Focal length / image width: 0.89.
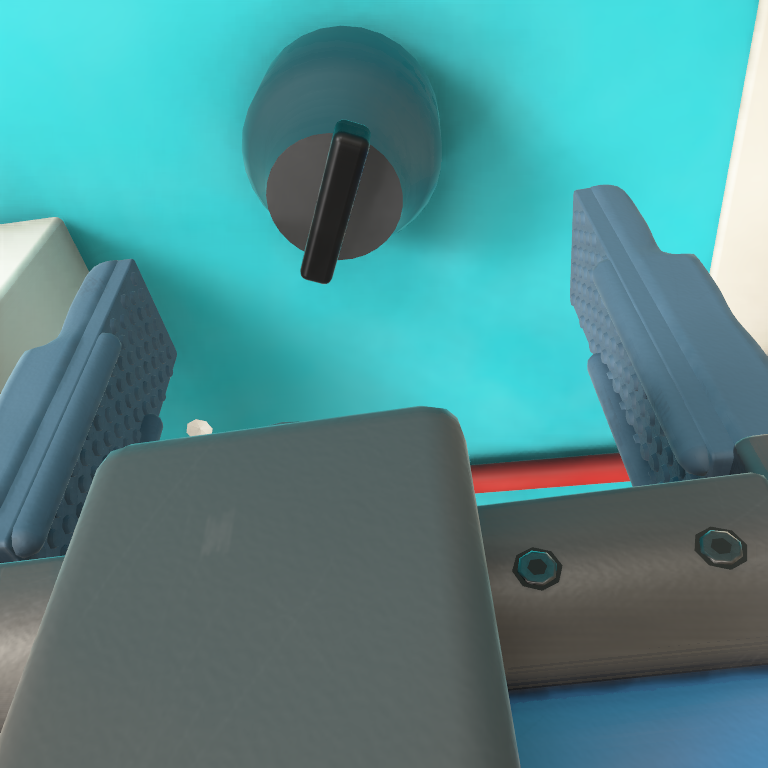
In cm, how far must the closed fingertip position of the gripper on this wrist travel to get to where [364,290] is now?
7.6

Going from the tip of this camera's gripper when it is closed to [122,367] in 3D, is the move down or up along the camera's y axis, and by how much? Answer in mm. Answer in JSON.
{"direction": "down", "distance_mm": 21}

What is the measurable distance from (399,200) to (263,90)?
0.044 m

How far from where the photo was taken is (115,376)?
134 mm

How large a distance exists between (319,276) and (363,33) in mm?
65

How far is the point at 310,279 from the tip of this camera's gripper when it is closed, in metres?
0.016

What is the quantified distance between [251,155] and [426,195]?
0.046m

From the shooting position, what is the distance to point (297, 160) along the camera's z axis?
0.155 m

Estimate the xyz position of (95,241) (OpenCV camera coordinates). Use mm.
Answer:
(-93, -46, 223)

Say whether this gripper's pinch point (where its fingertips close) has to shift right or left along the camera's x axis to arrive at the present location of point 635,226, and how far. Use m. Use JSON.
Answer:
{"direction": "right", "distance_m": 0.053}

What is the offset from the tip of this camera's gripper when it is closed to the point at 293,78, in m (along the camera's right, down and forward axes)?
(-0.016, -0.048, 0.005)

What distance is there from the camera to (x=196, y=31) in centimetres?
18.0

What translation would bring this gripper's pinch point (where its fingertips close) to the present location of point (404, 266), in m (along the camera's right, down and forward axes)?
(0.012, -0.014, 0.069)

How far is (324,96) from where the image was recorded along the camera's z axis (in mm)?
158

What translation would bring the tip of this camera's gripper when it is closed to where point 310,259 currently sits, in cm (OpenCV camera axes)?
(-1.2, -0.5, 0.6)

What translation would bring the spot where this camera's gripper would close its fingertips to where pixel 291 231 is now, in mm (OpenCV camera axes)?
(-17, -13, 10)

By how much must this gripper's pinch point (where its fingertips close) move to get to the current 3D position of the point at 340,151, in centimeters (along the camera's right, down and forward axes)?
(-0.4, -2.5, -1.1)

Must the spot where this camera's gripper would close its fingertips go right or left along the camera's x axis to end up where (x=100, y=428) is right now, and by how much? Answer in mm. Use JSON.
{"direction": "left", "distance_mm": 46}

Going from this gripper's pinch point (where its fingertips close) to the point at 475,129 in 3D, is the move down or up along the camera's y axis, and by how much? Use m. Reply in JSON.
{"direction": "up", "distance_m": 0.048}

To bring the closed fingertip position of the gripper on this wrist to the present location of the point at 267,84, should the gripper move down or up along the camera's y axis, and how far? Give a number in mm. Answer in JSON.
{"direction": "up", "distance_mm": 48}
